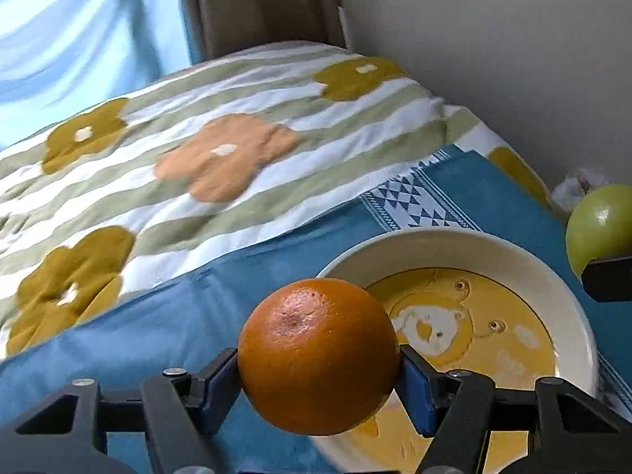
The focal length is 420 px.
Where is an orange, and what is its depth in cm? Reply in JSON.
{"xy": [319, 356], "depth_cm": 12.2}
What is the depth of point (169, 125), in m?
0.915
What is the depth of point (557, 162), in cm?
83.4
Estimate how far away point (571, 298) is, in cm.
25.2
